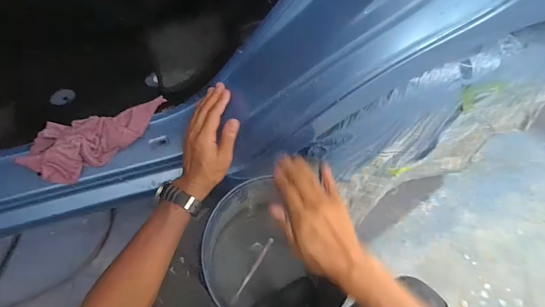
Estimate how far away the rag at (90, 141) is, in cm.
57.6
